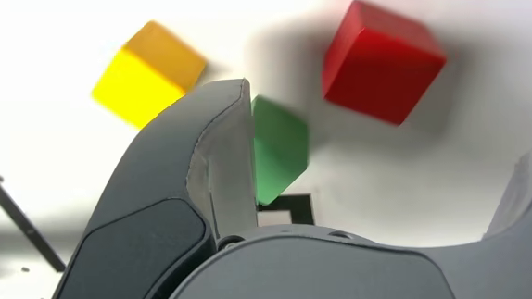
If the gripper ignored the item closer to the image's bottom edge, which of the green cube @ (281, 139) or the red cube @ (384, 57) would it pick? -> the red cube
Is the claim 'the red cube @ (384, 57) is not on the right side of the photo' correct? -> no
After releasing the yellow cube @ (156, 68), which way in the camera image should the wrist move to get to the red cube @ (384, 57), left or right? -> right
If this photo were flipped upside down, would the green cube @ (281, 139) appear below the yellow cube @ (156, 68)? -> no
To tow the green cube @ (281, 139) farther from the yellow cube @ (156, 68), which way should the robot drag it, right or left? -> right
